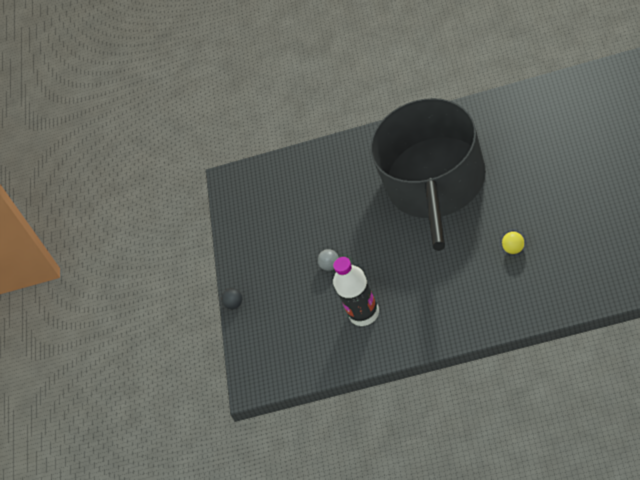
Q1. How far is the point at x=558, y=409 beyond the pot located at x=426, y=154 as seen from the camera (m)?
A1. 0.62

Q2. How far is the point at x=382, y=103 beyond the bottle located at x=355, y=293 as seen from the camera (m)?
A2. 1.59

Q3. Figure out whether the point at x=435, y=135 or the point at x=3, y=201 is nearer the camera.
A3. point at x=435, y=135

